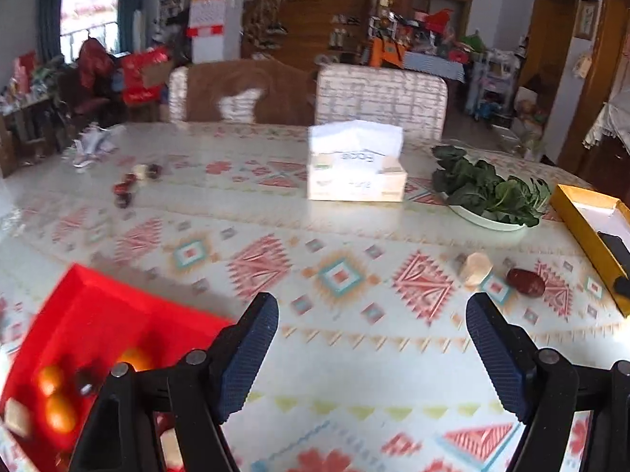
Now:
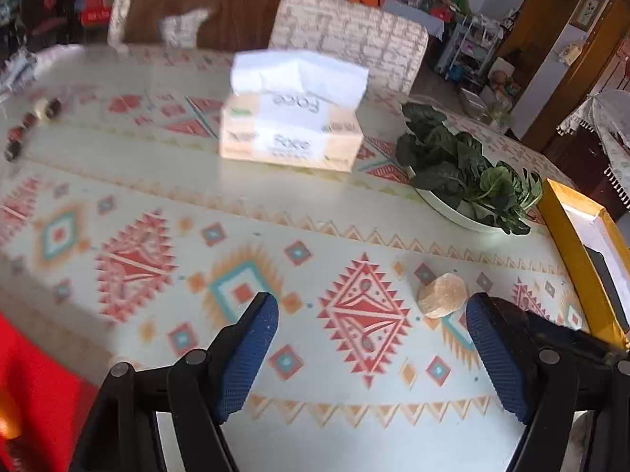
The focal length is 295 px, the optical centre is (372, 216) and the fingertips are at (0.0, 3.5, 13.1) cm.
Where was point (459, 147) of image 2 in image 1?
[476, 171]
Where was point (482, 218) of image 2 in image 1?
[501, 219]
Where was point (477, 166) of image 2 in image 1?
[491, 182]
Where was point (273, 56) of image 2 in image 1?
[337, 126]
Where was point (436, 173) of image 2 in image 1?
[462, 192]
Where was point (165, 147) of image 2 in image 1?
[265, 195]
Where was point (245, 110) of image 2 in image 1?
[324, 165]
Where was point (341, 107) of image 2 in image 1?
[388, 156]
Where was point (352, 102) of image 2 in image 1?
[395, 152]
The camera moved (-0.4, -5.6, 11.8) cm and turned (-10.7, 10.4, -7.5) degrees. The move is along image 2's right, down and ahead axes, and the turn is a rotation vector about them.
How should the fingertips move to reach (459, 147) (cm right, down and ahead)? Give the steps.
In image 1: (476, 171)
Lens distortion: too large to triangulate
Depth ≈ 32.2 cm
Right of the camera ≈ 9.9 cm
Down from the camera ≈ -8.0 cm
From the fingertips = (right, down, depth) − fingertips = (9.9, -8.0, 32.2) − (0.0, 3.5, 13.1) = (9.9, -11.5, 19.1) cm
Between the fingers? no
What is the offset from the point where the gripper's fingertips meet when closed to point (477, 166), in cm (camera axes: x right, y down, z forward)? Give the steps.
In image 1: (491, 182)
Lens distortion: too large to triangulate
Depth ≈ 31.4 cm
Right of the camera ≈ 11.8 cm
Down from the camera ≈ -5.7 cm
From the fingertips = (right, down, depth) − fingertips = (11.8, -5.7, 31.4) − (0.0, 3.5, 13.1) = (11.8, -9.2, 18.3) cm
Between the fingers? no
